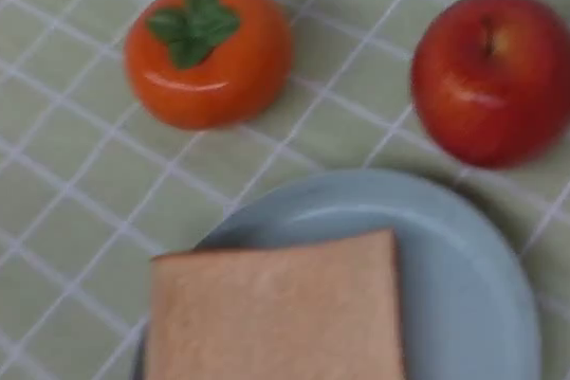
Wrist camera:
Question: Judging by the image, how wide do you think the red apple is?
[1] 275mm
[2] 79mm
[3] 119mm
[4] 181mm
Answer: [2] 79mm

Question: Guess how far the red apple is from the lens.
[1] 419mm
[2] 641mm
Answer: [1] 419mm

